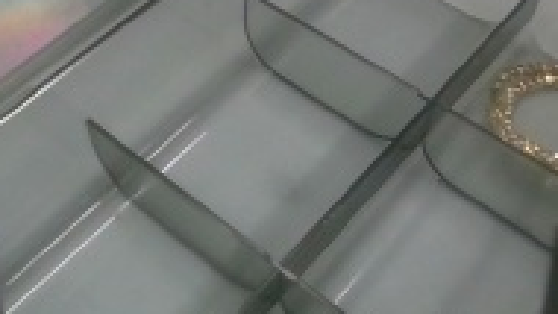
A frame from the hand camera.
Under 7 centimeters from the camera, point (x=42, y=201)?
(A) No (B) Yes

A

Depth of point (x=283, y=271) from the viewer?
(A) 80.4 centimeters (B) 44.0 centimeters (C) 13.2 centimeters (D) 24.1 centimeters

C

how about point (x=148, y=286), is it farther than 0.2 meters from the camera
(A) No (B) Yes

A

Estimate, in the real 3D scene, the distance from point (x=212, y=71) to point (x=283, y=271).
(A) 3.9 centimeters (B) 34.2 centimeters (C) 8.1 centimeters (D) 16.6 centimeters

C

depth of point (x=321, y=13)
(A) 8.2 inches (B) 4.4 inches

A

